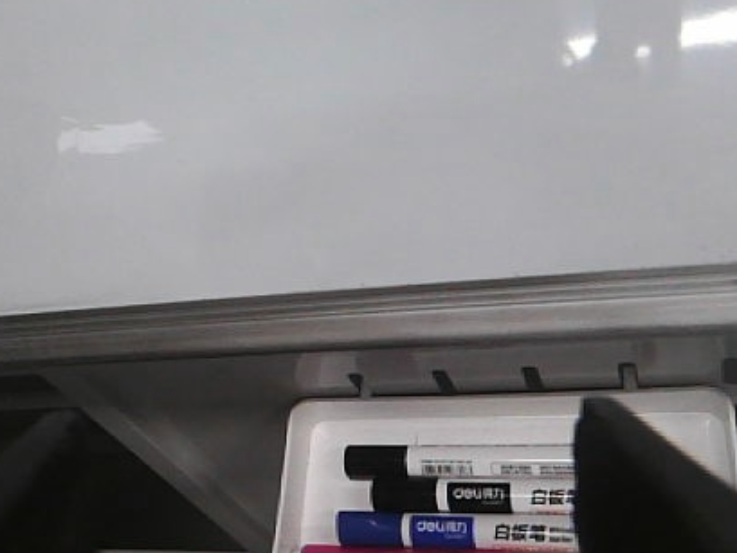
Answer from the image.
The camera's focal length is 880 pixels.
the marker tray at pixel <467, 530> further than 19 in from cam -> No
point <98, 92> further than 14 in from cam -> No
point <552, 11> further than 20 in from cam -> No
